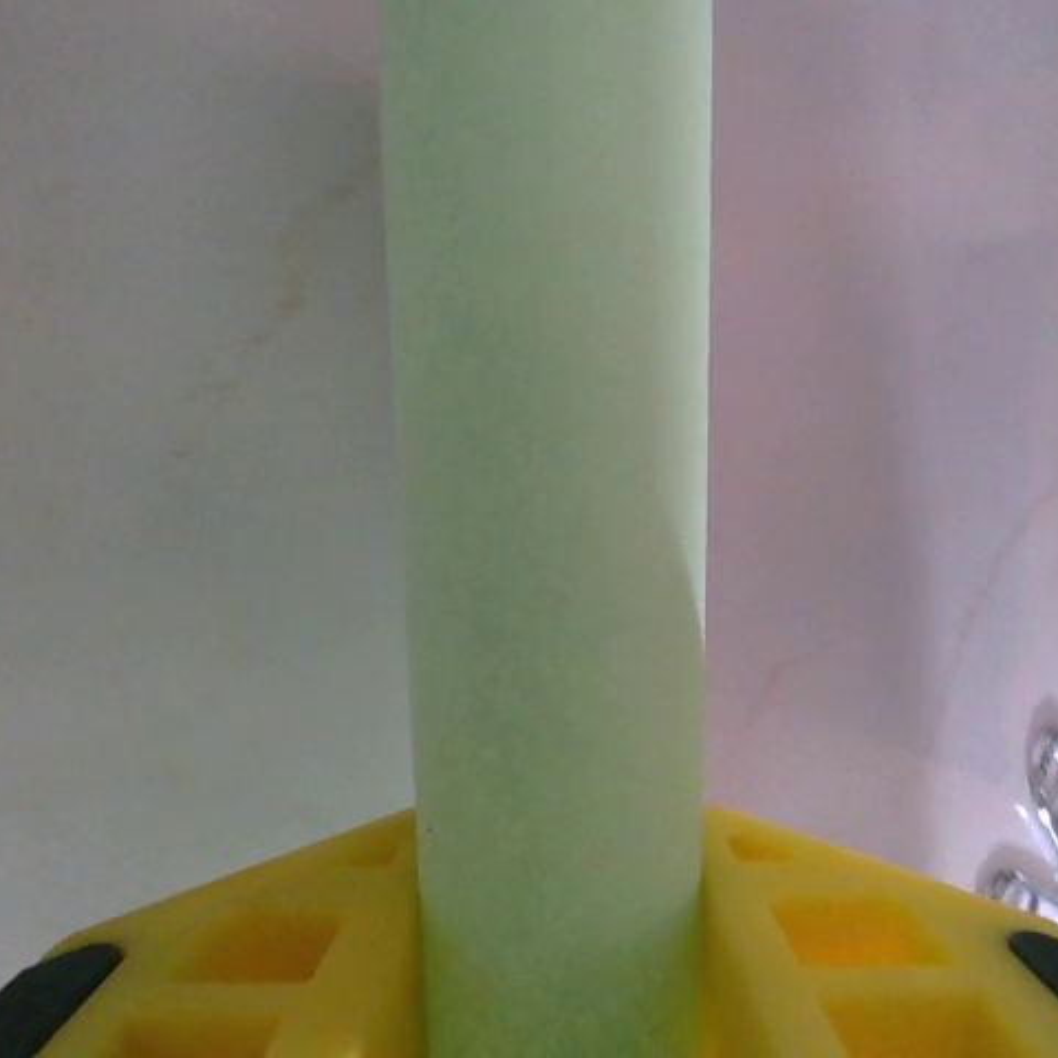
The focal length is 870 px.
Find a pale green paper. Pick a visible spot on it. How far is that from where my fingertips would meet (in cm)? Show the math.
Where the fingertips would meet: at (562, 850), depth: about 9.4 cm
Pale green paper: at (543, 120), depth: about 5.9 cm
Forward = object depth - fingertip depth = 5.9 - 9.4 = -3.5 cm
Right of the fingertips: about -0.2 cm
Down from the fingertips: about -6.3 cm
Total distance = sqrt(forward^2 + right^2 + down^2) = sqrt((-3.5)^2 + (-0.2)^2 + (-6.3)^2) = 7.2 cm
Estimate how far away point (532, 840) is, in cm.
6.4
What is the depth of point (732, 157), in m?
0.208
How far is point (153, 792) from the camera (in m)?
0.135
